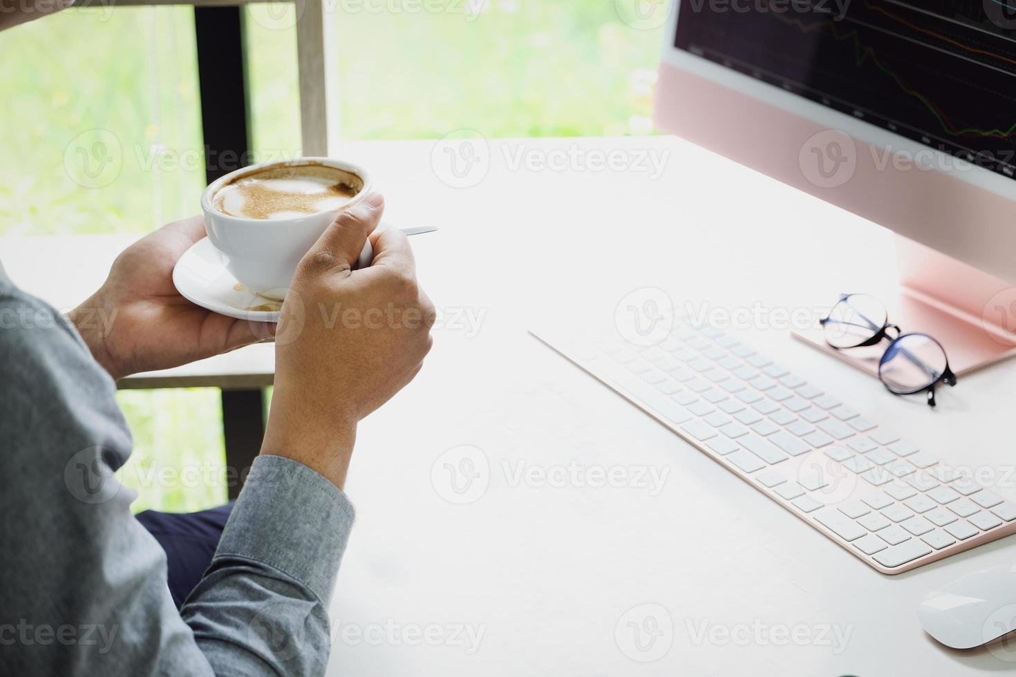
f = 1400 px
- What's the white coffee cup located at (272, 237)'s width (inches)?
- roughly 4.0 in
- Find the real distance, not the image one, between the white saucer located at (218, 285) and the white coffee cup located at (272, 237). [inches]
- Looks like 3.2 in.
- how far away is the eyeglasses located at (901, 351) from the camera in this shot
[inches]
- The eyeglasses located at (901, 351) sits about 39.3 in away.
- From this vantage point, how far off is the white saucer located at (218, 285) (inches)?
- Maybe 36.9 in.
